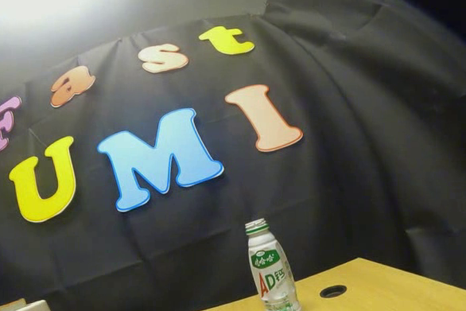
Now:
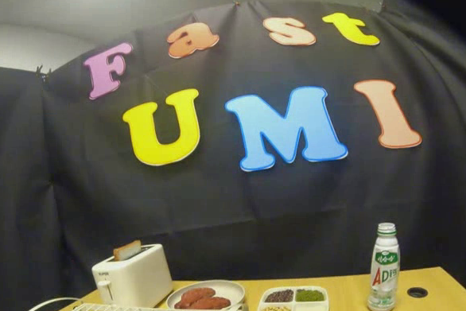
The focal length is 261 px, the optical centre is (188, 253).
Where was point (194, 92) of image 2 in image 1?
[69, 140]
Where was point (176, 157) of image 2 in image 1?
[56, 211]
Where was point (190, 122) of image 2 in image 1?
[66, 172]
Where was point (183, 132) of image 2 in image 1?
[60, 183]
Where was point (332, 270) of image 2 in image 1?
[238, 297]
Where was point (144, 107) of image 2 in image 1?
[26, 163]
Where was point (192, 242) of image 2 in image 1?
[84, 296]
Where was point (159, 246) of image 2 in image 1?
[42, 302]
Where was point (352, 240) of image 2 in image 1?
hidden
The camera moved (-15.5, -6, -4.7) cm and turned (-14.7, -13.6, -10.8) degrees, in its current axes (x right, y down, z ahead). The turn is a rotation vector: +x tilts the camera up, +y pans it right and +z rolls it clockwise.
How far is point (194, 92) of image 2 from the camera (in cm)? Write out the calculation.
Same point in image 1: (69, 140)
Lens distortion: too large to triangulate
Depth by eye ≈ 72.6 cm
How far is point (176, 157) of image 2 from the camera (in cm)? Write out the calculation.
Same point in image 1: (56, 211)
Lens distortion: too large to triangulate
Depth by eye ≈ 81.9 cm
